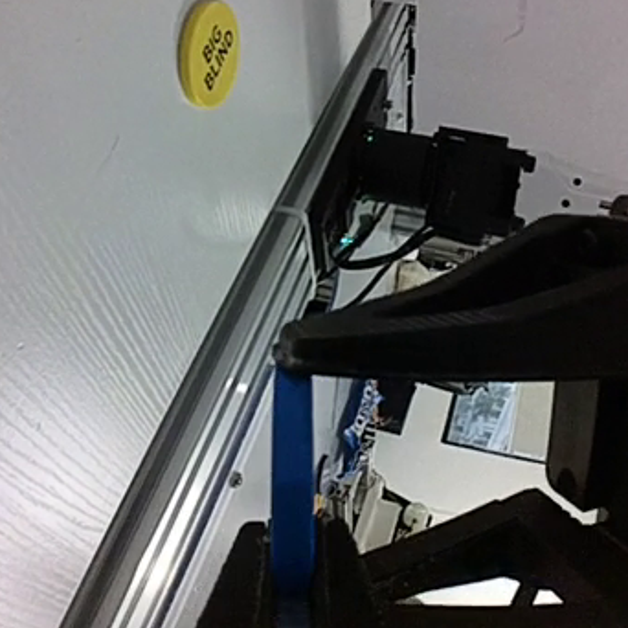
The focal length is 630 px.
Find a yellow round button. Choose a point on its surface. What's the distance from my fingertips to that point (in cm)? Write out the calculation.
Where the fingertips would meet: at (291, 547), depth ~ 9.3 cm
Yellow round button: at (210, 41), depth ~ 27.0 cm
Ahead = object depth - fingertip depth = 27.0 - 9.3 = 17.7 cm
Right of the fingertips ~ -3.7 cm
Down from the fingertips ~ -13.5 cm
Total distance = sqrt(ahead**2 + right**2 + down**2) = sqrt(17.7**2 + (-3.7)**2 + (-13.5)**2) = 22.6 cm
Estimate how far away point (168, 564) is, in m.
0.31
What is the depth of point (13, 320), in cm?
18.9
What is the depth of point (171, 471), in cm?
30.9
